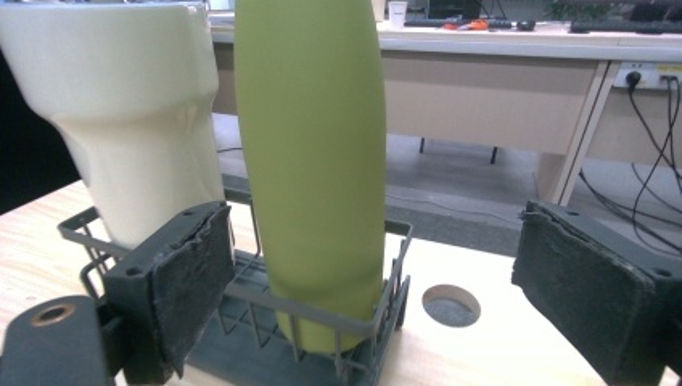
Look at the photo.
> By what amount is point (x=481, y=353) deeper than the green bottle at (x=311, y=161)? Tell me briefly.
Depth-wise, point (x=481, y=353) exceeds the green bottle at (x=311, y=161) by 12.3 cm.
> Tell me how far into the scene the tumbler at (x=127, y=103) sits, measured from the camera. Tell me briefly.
The range from the camera to the tumbler at (x=127, y=103) is 16.7 cm.
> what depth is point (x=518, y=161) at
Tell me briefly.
Point (x=518, y=161) lies at roughly 207.1 cm from the camera.
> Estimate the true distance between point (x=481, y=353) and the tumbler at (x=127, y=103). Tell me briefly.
Taking depth into account, point (x=481, y=353) and the tumbler at (x=127, y=103) are 28.7 cm apart.
